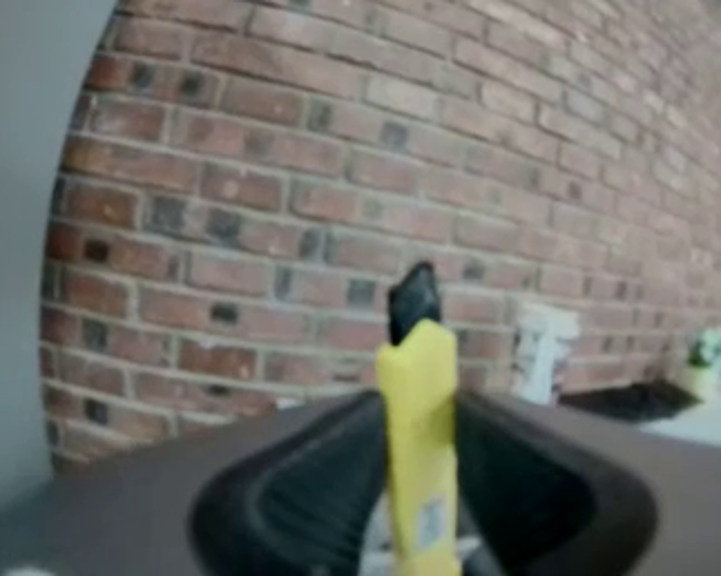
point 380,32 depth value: 0.41 m.
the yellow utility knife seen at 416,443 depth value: 0.11 m.
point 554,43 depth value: 0.46 m.
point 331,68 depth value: 0.41 m.
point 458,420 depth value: 0.11 m.
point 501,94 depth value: 0.46 m.
